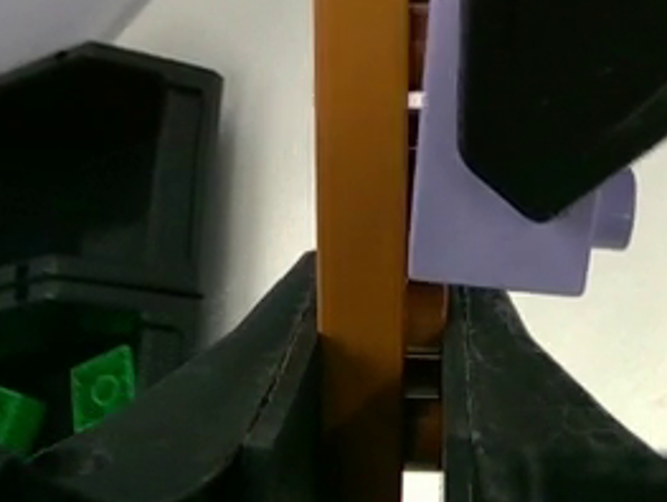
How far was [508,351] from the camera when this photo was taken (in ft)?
0.339

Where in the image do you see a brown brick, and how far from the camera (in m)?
(363, 226), 0.105 m

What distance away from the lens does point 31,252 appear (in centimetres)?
54.4

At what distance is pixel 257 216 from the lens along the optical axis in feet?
1.592

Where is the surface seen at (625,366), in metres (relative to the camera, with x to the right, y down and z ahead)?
(0.110, 0.043, 0.371)

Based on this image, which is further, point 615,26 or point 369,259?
point 369,259

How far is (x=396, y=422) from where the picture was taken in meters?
0.114

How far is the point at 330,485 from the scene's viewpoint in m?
0.118

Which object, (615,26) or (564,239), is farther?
(564,239)

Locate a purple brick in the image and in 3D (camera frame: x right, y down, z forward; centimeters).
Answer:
[505,226], at (1.8, -0.3, 10.3)

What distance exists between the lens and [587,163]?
92mm

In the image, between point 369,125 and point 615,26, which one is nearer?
point 615,26

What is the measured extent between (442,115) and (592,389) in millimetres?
296

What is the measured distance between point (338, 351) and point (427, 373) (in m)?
0.013

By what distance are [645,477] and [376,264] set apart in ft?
0.241

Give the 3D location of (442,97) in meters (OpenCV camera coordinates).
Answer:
(0.011, -0.015, 0.097)

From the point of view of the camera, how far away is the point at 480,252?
10.4 centimetres

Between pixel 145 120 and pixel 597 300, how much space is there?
24.8 cm

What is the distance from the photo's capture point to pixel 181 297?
17.46 inches
